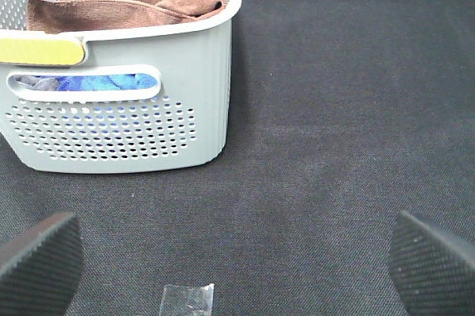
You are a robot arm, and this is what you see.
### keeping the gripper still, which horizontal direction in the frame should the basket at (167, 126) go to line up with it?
Right

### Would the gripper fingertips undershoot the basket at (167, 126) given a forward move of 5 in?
Yes

